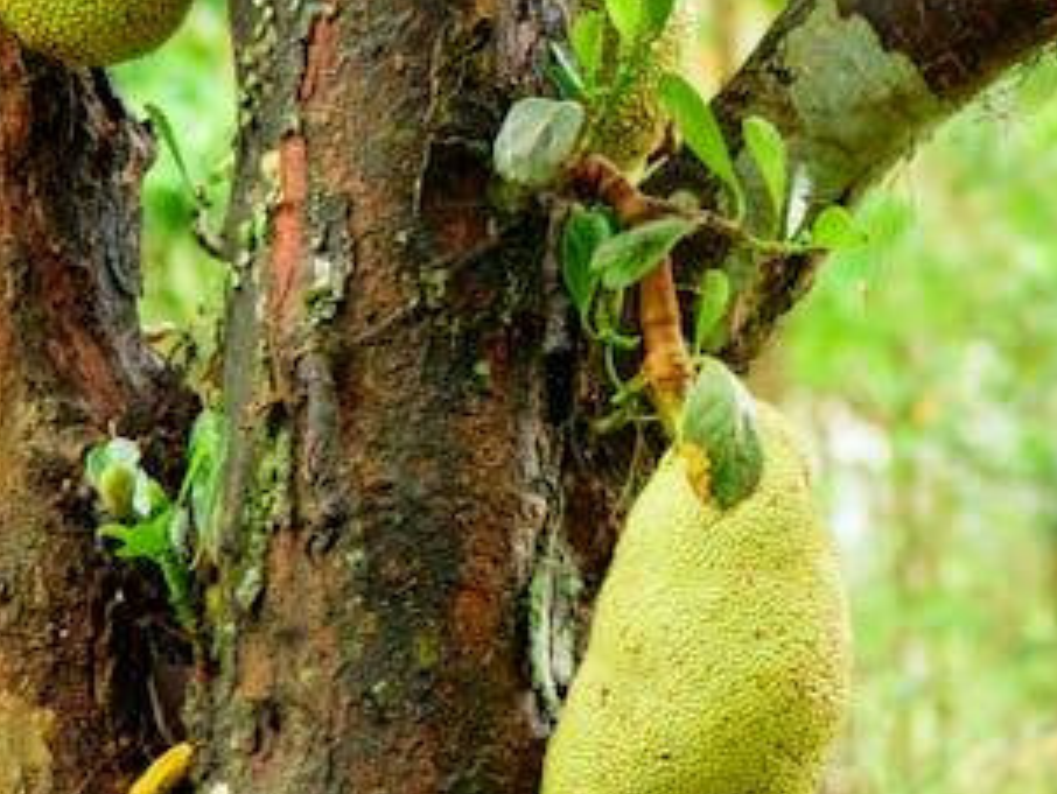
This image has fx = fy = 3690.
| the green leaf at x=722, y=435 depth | 2.55 meters |
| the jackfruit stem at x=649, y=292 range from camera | 2.71 meters |
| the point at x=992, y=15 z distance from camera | 2.90 meters |
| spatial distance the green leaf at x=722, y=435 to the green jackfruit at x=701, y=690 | 0.18 meters |
